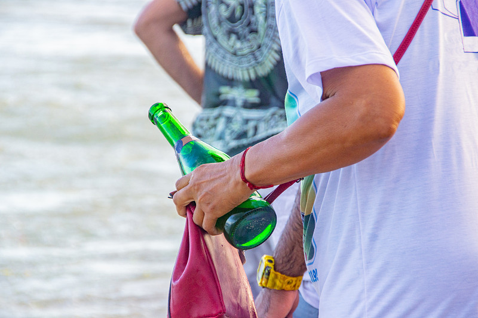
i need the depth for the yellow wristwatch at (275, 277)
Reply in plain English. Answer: From where the picture was taken, the yellow wristwatch at (275, 277) is about 170 cm away.
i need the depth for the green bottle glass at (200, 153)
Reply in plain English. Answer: From where the picture was taken, the green bottle glass at (200, 153) is about 154 cm away.
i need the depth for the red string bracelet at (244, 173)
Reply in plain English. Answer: From where the picture was taken, the red string bracelet at (244, 173) is about 136 cm away.
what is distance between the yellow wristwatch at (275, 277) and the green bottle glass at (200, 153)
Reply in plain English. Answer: The segment joining the yellow wristwatch at (275, 277) and the green bottle glass at (200, 153) has a length of 30 cm.
